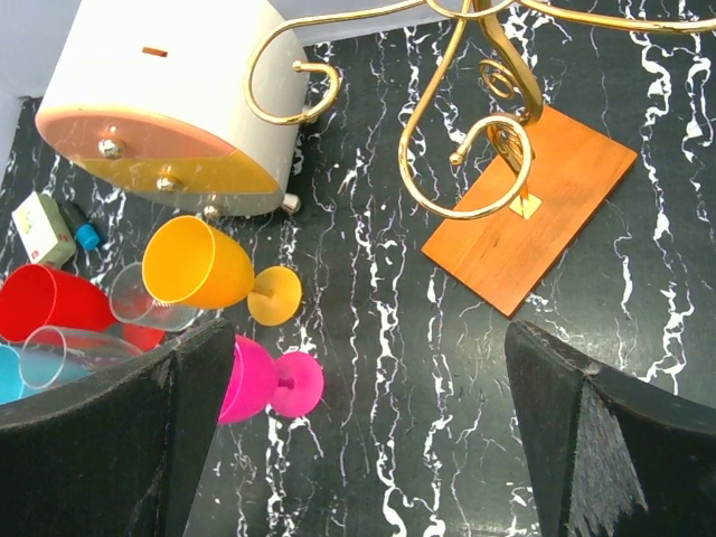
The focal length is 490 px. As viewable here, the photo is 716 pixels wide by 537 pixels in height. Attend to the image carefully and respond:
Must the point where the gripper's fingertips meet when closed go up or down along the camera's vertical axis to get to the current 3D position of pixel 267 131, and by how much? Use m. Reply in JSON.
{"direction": "up", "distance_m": 0.157}

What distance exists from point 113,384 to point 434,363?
443mm

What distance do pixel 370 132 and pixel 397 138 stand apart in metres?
0.04

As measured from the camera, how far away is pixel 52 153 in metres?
0.84

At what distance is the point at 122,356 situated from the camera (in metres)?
0.49

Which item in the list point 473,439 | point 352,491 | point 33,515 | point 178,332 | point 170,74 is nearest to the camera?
point 33,515

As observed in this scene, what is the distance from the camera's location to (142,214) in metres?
0.72

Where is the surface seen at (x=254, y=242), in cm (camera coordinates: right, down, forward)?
(-13.3, -3.4, 63.9)

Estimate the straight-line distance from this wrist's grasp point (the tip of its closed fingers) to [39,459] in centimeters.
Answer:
9.3

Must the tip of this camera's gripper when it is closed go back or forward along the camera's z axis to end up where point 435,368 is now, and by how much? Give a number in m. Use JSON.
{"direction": "forward", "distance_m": 0.360}

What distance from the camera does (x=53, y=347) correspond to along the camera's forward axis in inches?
17.68

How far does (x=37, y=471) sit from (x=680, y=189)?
551mm

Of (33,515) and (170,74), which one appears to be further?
(170,74)

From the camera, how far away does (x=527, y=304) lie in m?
0.49

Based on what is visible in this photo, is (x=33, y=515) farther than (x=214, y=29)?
No

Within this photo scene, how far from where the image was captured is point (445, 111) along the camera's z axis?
586 mm

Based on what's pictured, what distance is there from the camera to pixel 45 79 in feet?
2.83

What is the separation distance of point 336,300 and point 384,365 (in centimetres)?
9.7

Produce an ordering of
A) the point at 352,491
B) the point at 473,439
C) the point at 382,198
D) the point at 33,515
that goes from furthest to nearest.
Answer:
the point at 382,198, the point at 352,491, the point at 473,439, the point at 33,515

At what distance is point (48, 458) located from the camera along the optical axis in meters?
0.07

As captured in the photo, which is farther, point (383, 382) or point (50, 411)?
point (383, 382)

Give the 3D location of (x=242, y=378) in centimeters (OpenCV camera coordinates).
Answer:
(-9.4, 9.0, 40.2)

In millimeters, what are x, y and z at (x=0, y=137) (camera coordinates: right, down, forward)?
(-625, -230, 891)

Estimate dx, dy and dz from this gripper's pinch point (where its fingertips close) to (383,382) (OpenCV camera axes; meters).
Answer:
(0.025, 0.104, 0.378)

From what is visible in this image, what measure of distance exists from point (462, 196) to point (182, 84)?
306 millimetres

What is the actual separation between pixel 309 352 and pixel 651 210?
0.40 meters

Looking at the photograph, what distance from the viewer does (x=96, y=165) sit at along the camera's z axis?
0.54 m
